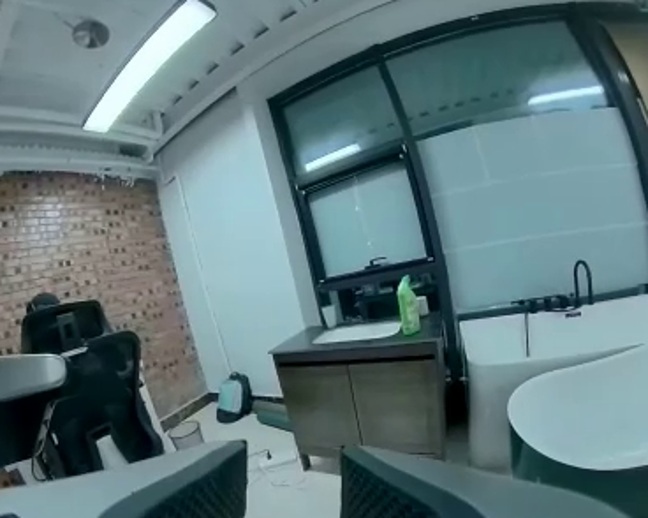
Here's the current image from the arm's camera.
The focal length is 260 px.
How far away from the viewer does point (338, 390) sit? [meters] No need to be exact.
1.1
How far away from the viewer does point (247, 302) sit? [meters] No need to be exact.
2.0
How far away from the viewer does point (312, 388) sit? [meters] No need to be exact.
1.1
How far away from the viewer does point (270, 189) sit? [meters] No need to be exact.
1.9
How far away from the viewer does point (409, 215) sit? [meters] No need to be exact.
1.9
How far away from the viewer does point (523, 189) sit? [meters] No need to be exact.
1.6
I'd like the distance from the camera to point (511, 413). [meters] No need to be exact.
0.7
